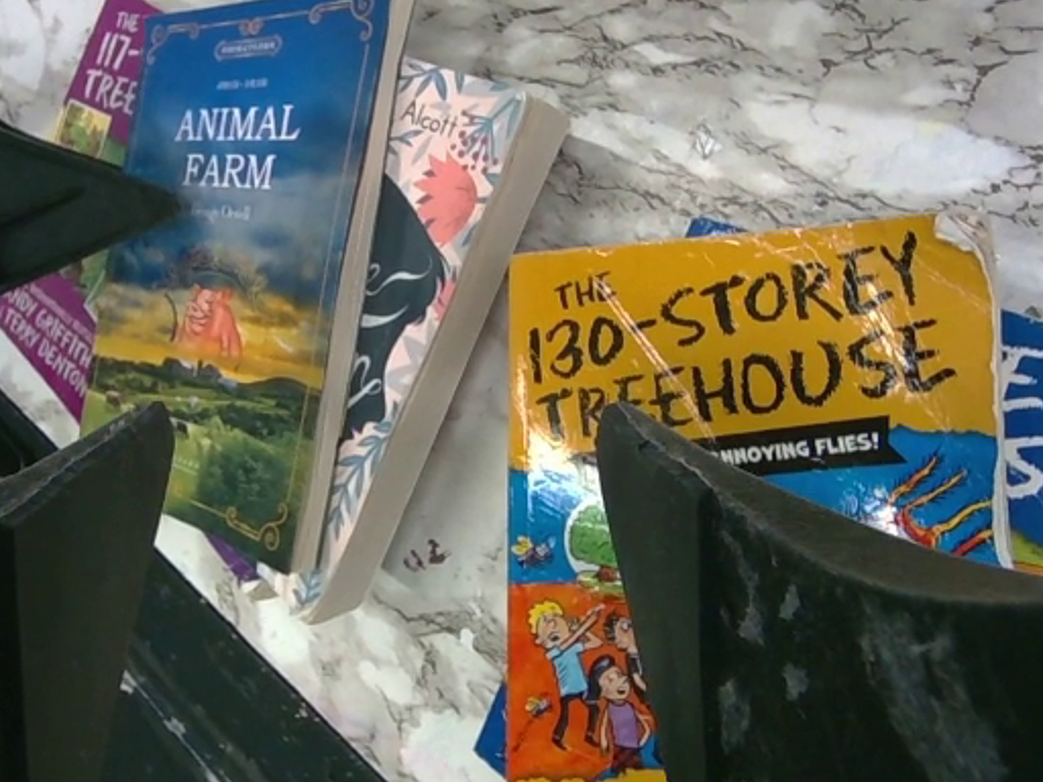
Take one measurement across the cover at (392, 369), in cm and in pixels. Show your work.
Actual size ≈ 16.0 cm
Edges: (351, 534), (466, 76)
Apparent size = sqrt((466 - 351)^2 + (534 - 76)^2) = 472 px
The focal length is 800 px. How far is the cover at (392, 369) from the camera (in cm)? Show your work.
Depth = focal length * actual size / apparent size = 800 * 16.0 / 472 = 27.1 cm
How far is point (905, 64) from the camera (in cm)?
24.1
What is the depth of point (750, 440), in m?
0.212
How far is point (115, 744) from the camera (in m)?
0.405
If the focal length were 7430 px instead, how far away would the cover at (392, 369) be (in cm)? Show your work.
Depth = focal length * actual size / apparent size = 7430 * 16.0 / 472 = 251.9 cm
